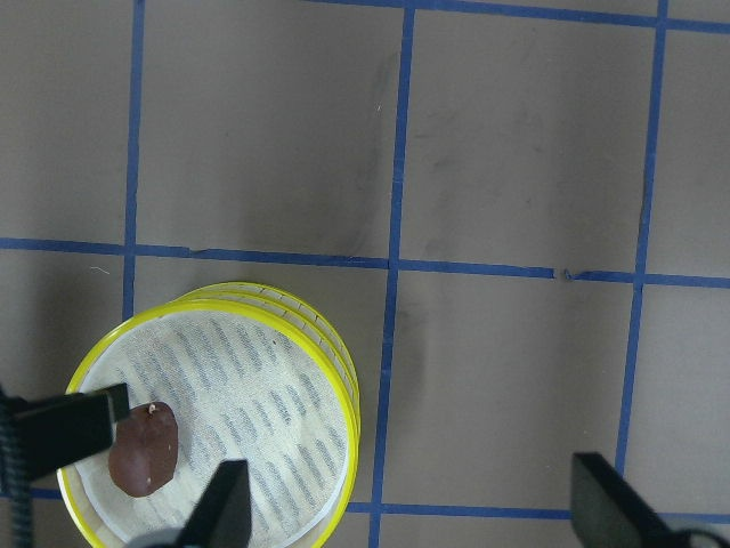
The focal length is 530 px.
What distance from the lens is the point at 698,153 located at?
0.49 m

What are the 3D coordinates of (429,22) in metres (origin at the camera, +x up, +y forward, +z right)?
(0.225, 0.477, 0.052)

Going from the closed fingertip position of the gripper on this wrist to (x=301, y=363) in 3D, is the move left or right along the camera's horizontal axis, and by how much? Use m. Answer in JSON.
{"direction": "left", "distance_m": 0.065}

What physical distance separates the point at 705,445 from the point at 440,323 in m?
0.29

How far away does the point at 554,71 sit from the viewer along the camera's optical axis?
0.48 m

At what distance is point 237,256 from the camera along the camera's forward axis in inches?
19.20

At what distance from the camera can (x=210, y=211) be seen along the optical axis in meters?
0.48

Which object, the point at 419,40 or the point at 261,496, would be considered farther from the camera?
the point at 419,40

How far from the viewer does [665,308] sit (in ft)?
1.66

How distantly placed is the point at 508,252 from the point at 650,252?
137 millimetres

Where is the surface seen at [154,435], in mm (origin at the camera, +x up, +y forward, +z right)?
(-121, 387, -160)

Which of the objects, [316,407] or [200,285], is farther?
[200,285]

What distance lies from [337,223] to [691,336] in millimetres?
358

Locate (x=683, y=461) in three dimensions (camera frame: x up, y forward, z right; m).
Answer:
(-0.189, 0.517, 0.308)

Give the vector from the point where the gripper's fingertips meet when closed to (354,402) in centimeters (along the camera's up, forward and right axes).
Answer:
(-4.5, 25.9, -2.5)

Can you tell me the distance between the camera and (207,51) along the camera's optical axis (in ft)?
1.55

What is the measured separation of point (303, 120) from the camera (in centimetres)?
48.0

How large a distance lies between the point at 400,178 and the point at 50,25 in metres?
0.34

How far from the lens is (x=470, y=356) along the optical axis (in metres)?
0.50

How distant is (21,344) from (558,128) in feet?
1.76

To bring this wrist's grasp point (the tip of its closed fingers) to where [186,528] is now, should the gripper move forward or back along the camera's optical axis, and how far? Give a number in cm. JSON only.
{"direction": "back", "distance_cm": 4.8}

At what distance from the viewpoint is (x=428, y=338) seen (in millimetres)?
499

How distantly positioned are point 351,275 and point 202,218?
0.482ft

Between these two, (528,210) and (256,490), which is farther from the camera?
(528,210)

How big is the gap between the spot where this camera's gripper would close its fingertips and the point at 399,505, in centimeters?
39.0
